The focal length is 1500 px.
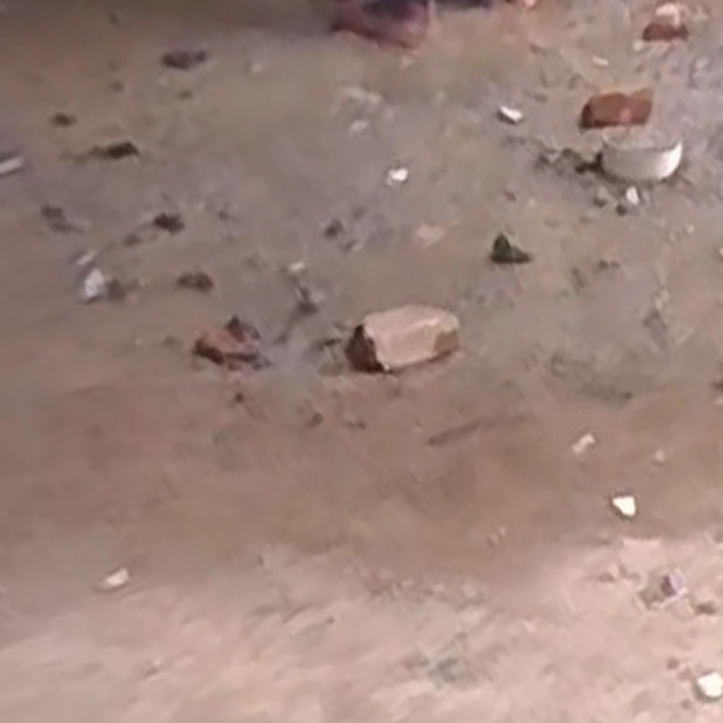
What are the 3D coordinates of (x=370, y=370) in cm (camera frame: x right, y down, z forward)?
(1.0, 1.0, 160.9)

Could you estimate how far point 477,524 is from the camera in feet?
4.477

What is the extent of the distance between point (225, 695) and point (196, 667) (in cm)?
4.4

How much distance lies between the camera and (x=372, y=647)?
123.0 cm

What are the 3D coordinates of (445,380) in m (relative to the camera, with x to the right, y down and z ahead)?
(0.089, 0.020, 1.591)

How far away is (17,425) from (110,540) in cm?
18.8

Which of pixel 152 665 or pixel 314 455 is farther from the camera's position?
pixel 314 455

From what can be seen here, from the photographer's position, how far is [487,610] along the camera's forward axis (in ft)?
4.180

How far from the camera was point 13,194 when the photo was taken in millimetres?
1924

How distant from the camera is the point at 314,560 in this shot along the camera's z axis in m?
1.324

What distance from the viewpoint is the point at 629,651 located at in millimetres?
1240

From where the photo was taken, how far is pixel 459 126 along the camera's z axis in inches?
86.71

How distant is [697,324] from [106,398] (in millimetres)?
671

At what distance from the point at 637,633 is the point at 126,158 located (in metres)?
1.087

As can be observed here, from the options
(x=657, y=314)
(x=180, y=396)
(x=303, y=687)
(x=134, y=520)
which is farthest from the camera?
(x=657, y=314)

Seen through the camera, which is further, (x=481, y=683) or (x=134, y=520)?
(x=134, y=520)

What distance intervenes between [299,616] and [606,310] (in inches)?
25.44

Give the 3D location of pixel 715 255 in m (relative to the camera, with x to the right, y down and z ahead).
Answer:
(0.444, -0.134, 1.874)

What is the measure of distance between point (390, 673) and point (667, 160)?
3.606 ft

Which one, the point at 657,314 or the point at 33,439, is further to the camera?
the point at 657,314

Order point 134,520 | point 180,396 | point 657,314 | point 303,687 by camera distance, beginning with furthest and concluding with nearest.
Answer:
point 657,314 → point 180,396 → point 134,520 → point 303,687

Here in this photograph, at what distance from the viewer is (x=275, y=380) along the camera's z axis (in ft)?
5.192

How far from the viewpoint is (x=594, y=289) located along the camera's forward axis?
1.792 m
